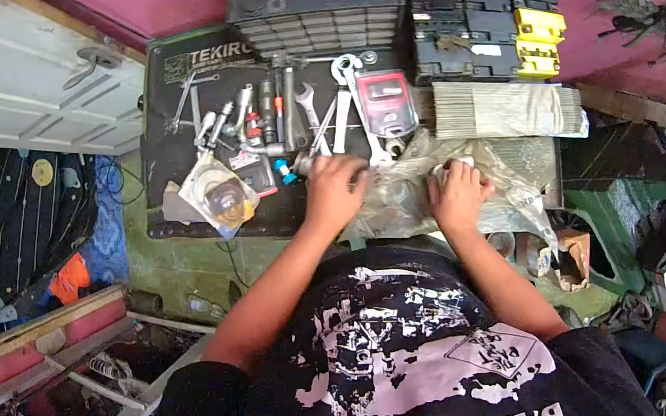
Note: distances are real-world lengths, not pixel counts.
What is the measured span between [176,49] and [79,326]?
135.1 centimetres

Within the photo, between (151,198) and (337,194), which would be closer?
(337,194)

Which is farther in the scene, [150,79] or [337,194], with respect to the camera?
[150,79]

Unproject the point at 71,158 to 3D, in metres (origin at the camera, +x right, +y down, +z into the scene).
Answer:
(-1.479, -0.239, 1.370)

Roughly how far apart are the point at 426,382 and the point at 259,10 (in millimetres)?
566

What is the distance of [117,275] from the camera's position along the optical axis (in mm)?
1574

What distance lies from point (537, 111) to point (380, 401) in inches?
24.09

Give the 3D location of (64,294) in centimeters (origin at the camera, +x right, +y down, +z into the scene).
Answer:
(-173.1, 59.7, 149.9)

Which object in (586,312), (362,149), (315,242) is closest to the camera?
(315,242)

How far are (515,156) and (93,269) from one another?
2.133m

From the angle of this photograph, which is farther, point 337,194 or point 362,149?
point 362,149

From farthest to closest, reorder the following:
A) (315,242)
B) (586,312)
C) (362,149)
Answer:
(586,312) → (362,149) → (315,242)

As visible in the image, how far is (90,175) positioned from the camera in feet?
4.976

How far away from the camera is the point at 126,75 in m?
0.737

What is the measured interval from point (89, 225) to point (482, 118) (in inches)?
77.49

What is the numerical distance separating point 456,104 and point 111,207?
1.845 m

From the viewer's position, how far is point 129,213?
1.551 meters

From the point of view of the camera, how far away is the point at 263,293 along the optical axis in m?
0.457

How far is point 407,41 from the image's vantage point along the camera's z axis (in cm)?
55.0

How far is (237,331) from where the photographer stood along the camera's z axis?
0.412 metres

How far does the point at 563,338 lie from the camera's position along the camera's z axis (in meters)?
0.316

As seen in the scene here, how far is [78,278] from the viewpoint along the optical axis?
59.20 inches

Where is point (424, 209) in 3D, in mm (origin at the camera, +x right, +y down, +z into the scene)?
(189, 4, 657)
